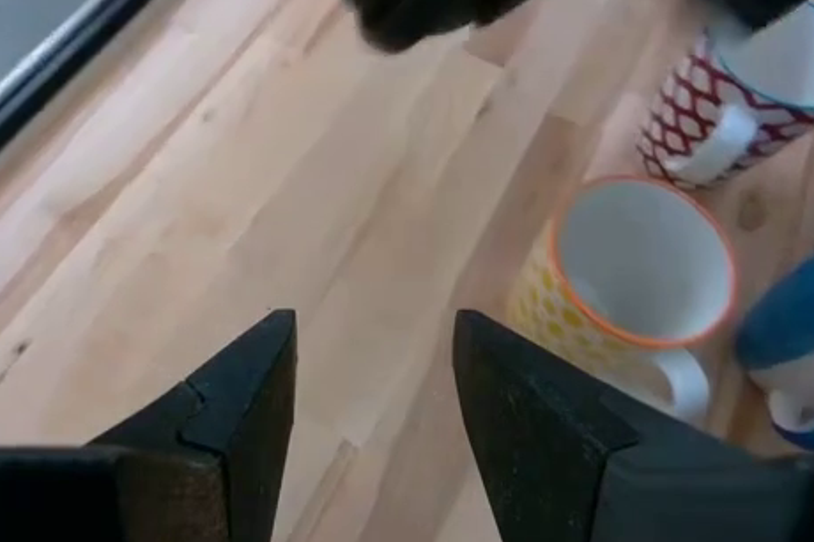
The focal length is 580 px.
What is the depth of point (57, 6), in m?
1.597
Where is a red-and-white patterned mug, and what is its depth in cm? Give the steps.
Pixel: (749, 91)
Endpoints: (706, 30), (780, 148)
Span in the image = sqrt((780 - 706)**2 + (148 - 30)**2) = 139 px
Actual span ~ 7.9 cm
Distance from the camera = focal length * actual span / span in the image = 580 * 7.9 / 139 = 33.0 cm
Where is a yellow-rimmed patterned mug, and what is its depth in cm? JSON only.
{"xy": [623, 291], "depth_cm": 33.4}
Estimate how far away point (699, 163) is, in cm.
32.3
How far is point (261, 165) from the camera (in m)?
0.401
